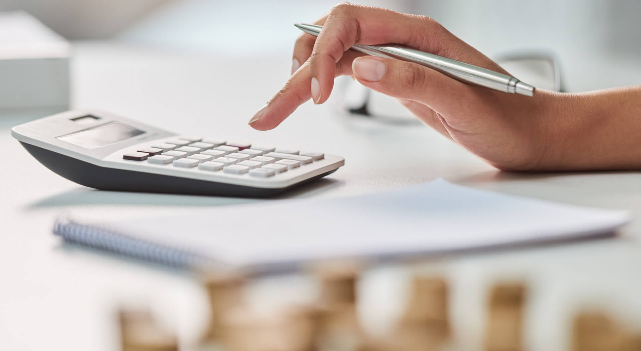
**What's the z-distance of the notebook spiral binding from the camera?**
39.8cm

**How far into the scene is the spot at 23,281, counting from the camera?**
38.8cm

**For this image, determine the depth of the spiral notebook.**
41.0cm

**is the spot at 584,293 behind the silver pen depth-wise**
No

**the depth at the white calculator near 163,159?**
50.6cm

